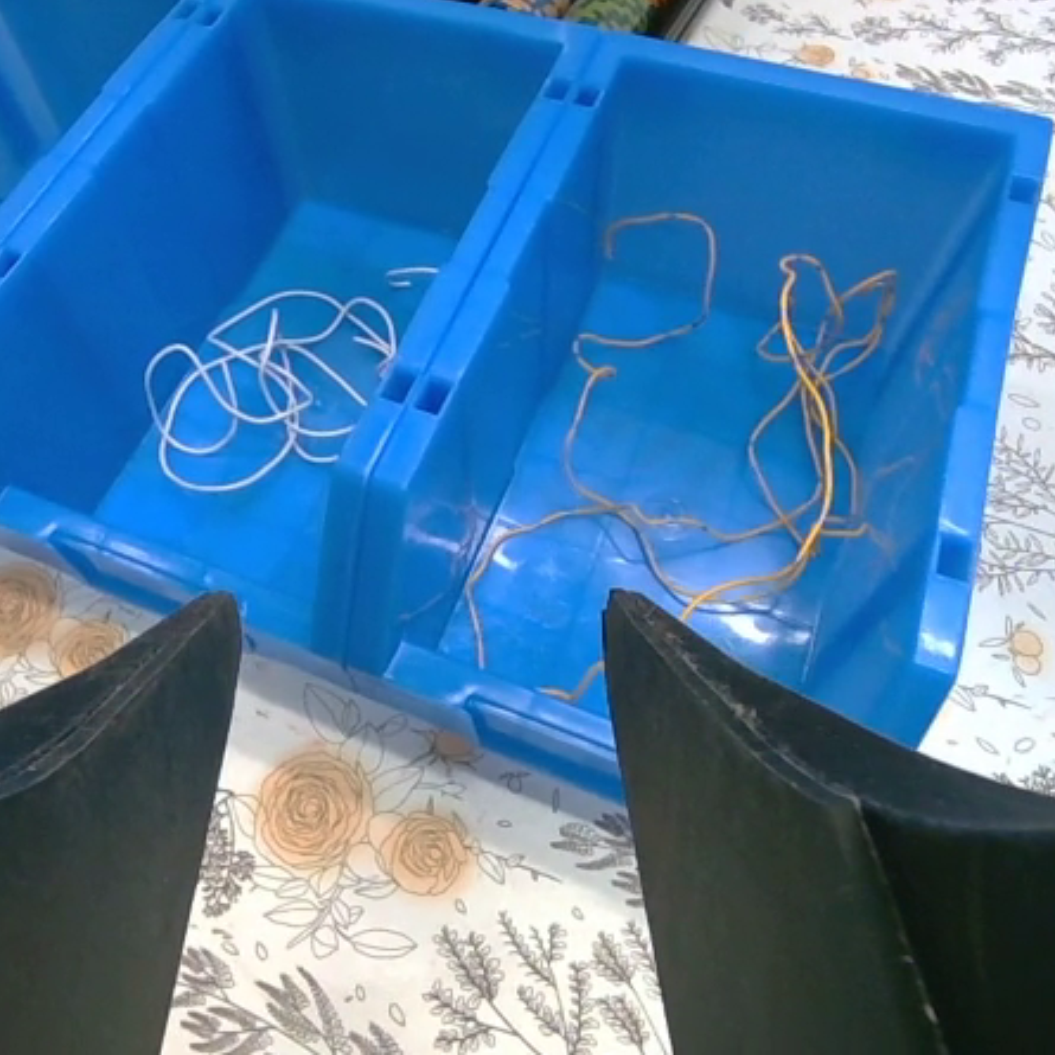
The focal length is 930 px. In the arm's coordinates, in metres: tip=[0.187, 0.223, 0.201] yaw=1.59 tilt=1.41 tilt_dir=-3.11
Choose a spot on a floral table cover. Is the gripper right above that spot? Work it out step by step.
Floral table cover: at (413, 894)
Spot straight below the gripper: (476, 841)
Error right in the image ≈ -0.021 m
Error up in the image ≈ -0.017 m
Image right, in the arm's axes = (cos(yaw), sin(yaw)) = (cos(1.59), sin(1.59)) = (-0.019, 1.000)
Image up, in the arm's axes = (-sin(yaw), cos(yaw)) = (-1.000, -0.019)
Move = error right × image right + error up × image up = -0.021 × (-0.019, 1.000) + (-0.017) × (-1.000, -0.019) = (0.017, -0.021) m
Target = tip + move = (0.187, 0.223) + (0.017, -0.021) = (0.204, 0.202) m
Length of the move = √(0.017² + (-0.021)²) = 0.027 m
Lined up (within 0.02 m)? 0.027 ≥ 0.02, so no
